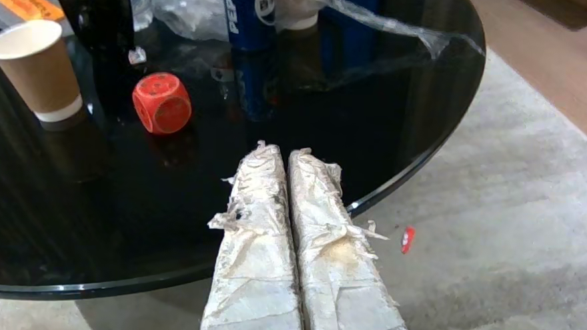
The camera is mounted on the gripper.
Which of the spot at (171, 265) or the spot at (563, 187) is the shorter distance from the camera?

the spot at (171, 265)

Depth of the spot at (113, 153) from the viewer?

about 45.0 cm

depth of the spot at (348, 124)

about 47.3 cm

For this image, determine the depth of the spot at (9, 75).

about 44.2 cm

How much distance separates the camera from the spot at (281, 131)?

about 46.7 cm

